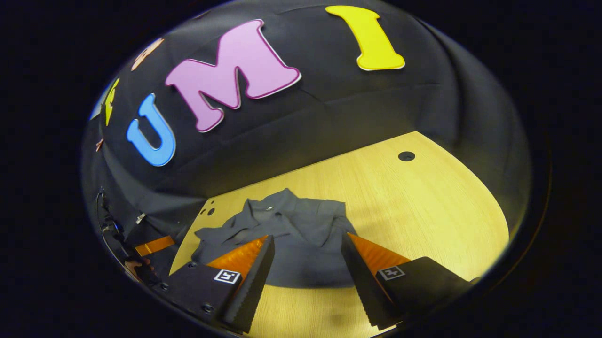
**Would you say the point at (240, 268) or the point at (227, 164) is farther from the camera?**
The point at (227, 164).

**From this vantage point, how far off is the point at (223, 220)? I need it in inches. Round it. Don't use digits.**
Twenty inches.

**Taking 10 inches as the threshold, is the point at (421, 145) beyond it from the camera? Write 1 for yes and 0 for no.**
1

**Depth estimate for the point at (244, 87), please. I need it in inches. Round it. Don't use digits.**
Thirteen inches.

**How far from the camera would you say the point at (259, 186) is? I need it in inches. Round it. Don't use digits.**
Twenty-three inches.

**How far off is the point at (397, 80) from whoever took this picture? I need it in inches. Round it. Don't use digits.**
Twelve inches.

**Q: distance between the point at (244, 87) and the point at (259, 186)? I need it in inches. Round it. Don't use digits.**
Seventeen inches.

